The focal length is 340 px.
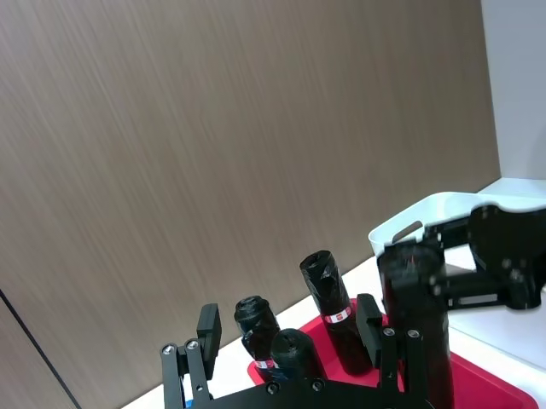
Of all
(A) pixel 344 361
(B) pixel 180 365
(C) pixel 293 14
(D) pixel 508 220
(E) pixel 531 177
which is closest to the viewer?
(B) pixel 180 365

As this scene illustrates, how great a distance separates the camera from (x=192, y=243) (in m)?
0.526

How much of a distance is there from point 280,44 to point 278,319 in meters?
0.470

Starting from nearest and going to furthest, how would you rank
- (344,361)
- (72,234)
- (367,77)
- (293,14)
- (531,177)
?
(344,361) < (72,234) < (293,14) < (367,77) < (531,177)

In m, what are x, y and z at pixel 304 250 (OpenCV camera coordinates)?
(0.056, 0.093, 0.619)

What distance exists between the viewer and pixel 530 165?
75.2 centimetres

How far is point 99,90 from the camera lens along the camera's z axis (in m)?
0.445

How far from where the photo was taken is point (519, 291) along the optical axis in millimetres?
195

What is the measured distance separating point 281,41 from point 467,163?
51.9 centimetres

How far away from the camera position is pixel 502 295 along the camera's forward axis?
201 millimetres

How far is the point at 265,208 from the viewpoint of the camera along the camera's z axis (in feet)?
1.882

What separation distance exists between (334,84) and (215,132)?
0.238m

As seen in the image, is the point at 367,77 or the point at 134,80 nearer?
the point at 134,80

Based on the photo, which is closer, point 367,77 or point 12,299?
point 12,299

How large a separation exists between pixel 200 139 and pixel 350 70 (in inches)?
12.01

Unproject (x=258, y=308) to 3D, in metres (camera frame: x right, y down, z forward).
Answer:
(-0.018, 0.118, 0.366)

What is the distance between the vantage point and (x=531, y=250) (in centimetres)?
20.2

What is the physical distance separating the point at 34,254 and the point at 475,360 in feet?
1.877

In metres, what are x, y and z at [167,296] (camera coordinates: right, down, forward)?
(-0.165, 0.148, 0.519)

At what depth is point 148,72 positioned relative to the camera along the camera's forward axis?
468 millimetres

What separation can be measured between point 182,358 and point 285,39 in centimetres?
52.4

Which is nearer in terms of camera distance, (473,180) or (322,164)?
(322,164)

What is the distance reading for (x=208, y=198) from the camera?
52.9 centimetres
